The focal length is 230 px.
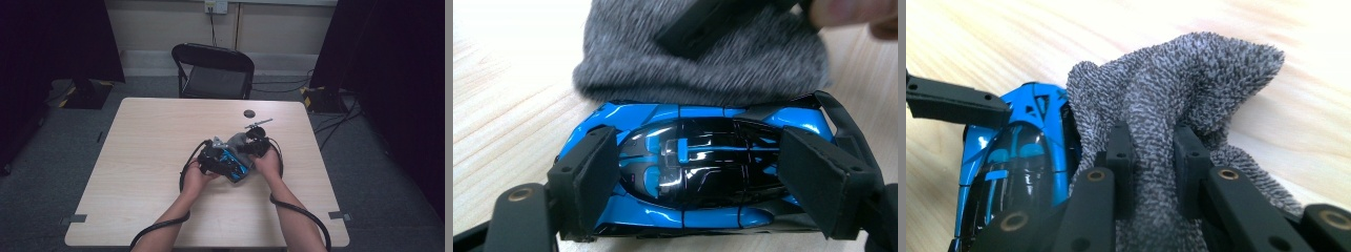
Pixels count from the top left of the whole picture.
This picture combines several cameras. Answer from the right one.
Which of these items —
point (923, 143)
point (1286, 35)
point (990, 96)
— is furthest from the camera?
point (923, 143)

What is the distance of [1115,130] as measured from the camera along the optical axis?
8.2 centimetres

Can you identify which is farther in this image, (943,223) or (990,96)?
(943,223)

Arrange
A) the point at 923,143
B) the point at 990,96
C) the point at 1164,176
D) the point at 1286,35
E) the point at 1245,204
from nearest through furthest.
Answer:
the point at 1245,204 < the point at 1164,176 < the point at 990,96 < the point at 1286,35 < the point at 923,143

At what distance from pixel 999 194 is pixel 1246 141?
0.413ft

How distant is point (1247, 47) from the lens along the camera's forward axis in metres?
0.090

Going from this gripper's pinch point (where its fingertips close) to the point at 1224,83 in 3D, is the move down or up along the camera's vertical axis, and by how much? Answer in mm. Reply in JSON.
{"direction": "up", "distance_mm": 23}

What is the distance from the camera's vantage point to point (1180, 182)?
2.83 inches

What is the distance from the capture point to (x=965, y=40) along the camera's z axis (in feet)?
0.645

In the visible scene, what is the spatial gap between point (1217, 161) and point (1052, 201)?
0.077 metres

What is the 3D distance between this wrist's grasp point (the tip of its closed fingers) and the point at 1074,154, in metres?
0.039

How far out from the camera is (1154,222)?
70mm

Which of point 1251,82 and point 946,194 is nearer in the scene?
point 1251,82

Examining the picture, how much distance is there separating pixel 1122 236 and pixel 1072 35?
0.151m

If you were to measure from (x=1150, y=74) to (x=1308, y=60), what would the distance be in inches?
4.21

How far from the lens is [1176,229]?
0.071 m

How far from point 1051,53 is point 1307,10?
17.4 centimetres

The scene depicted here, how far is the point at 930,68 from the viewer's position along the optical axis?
19.3cm

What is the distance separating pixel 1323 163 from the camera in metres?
0.113

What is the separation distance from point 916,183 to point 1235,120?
210mm

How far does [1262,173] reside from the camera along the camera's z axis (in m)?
0.090

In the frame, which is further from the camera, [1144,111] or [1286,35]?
[1286,35]

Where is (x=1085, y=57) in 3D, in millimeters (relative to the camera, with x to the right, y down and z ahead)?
(-30, -49, 164)

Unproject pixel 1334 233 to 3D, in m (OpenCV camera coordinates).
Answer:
(0.042, 0.022, 0.046)

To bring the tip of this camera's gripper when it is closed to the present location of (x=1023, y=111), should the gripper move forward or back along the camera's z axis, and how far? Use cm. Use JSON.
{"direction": "forward", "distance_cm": 1.9}

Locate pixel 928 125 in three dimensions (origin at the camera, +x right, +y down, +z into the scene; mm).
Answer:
(-151, 0, 171)

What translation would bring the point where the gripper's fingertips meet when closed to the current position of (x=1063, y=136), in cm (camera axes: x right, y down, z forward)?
(-4.2, -0.1, 0.6)
